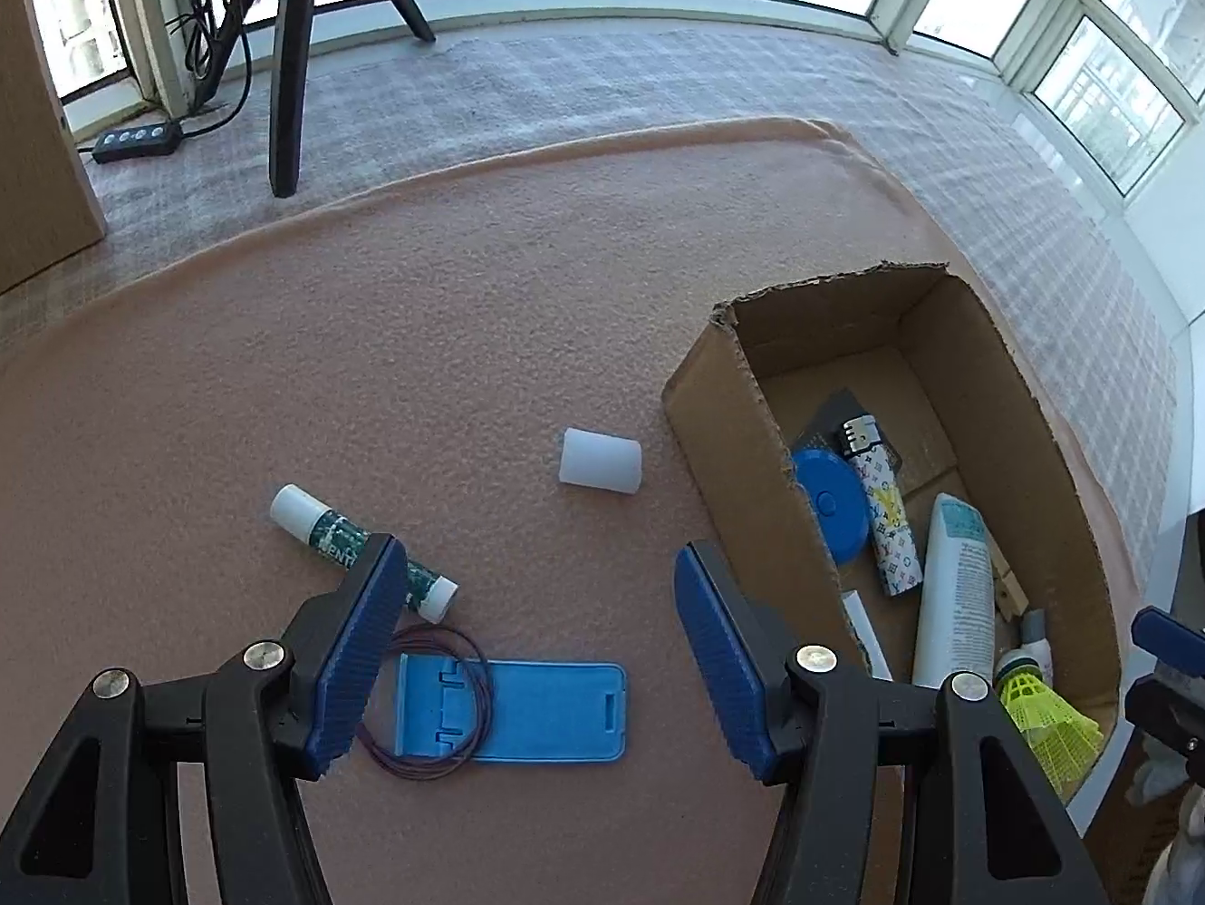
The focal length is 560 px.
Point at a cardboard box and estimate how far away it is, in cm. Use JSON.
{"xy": [729, 433], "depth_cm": 19.2}
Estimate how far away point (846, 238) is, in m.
0.332
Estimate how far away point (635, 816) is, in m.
0.160
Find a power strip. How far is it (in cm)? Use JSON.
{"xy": [140, 143], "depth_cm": 27.2}
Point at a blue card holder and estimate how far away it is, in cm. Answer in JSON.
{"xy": [539, 715], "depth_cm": 17.4}
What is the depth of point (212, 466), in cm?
19.9
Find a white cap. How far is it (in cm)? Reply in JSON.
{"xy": [600, 462], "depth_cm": 21.6}
